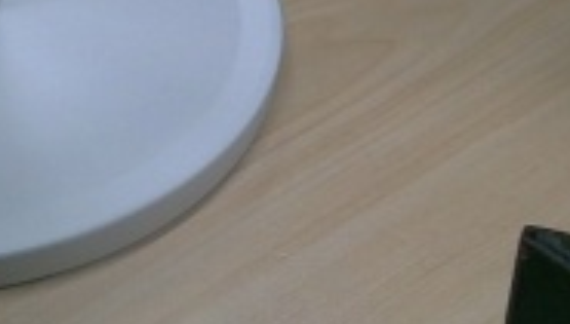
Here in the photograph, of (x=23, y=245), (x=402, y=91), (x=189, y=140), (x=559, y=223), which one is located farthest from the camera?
(x=402, y=91)

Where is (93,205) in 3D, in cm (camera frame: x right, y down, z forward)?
(-4.8, 1.1, 16.4)

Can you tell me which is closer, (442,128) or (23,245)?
(23,245)

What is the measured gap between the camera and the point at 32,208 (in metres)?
0.16

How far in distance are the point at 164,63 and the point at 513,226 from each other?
11.1 centimetres

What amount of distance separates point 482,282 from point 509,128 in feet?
0.21

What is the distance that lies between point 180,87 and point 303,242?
0.191ft

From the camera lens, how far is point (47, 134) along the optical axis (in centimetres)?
17.6

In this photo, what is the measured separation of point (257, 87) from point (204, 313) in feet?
0.24

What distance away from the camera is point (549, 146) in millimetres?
227

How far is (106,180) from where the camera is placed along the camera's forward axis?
17.0 centimetres

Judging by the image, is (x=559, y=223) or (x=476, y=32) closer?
(x=559, y=223)

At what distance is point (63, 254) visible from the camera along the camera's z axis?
0.16m

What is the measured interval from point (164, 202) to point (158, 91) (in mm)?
39

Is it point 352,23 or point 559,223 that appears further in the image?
point 352,23

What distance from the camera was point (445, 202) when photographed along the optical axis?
20.3 centimetres

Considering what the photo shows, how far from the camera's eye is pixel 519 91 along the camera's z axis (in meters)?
0.24

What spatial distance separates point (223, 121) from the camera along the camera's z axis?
0.19 m

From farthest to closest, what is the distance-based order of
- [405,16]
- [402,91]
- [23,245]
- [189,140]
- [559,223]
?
[405,16] > [402,91] > [559,223] > [189,140] > [23,245]

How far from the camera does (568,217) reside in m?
0.21

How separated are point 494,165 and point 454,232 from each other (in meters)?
0.03

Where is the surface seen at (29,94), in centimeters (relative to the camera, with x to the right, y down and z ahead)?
(-7.3, -2.0, 18.4)

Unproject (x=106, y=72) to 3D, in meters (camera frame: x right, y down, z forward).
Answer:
(-0.053, -0.027, 0.196)
